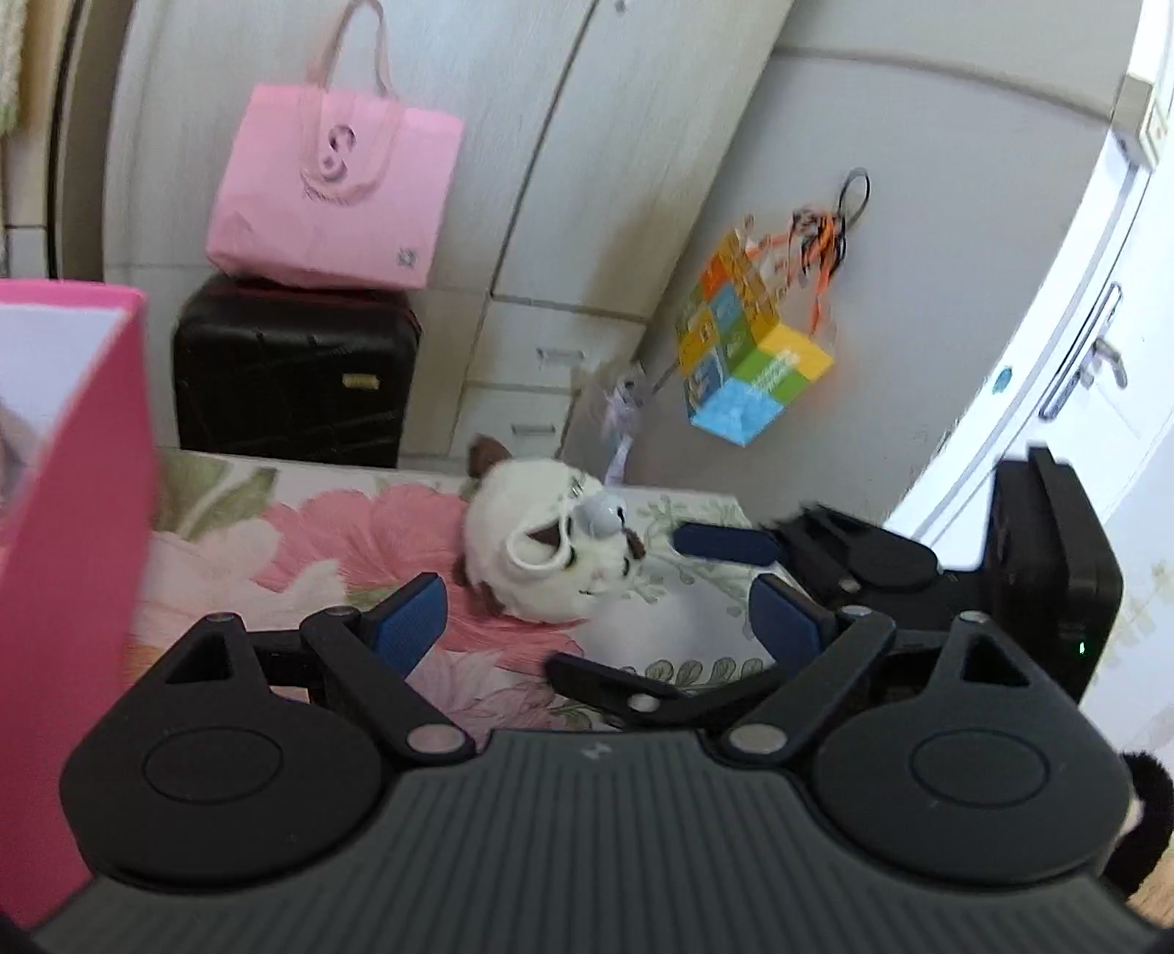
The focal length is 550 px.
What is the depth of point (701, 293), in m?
0.820
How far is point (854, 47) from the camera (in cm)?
63.1
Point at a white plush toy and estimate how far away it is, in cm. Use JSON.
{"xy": [552, 544], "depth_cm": 22.0}
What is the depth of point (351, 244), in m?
0.621
